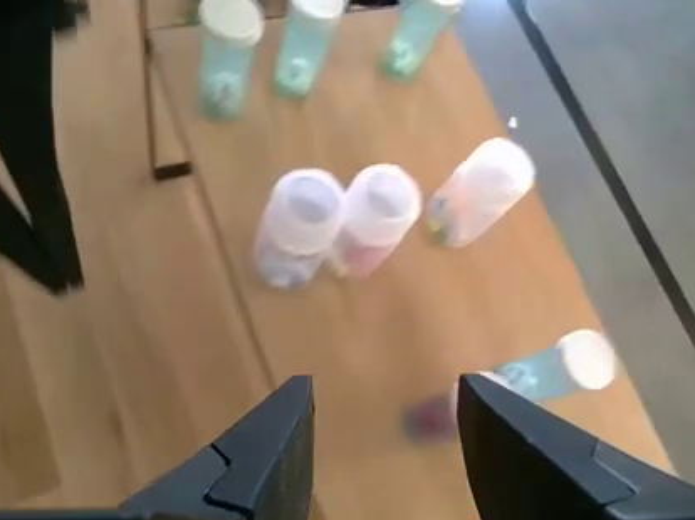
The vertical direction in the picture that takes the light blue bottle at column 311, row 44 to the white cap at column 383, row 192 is down.
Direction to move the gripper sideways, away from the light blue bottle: right.
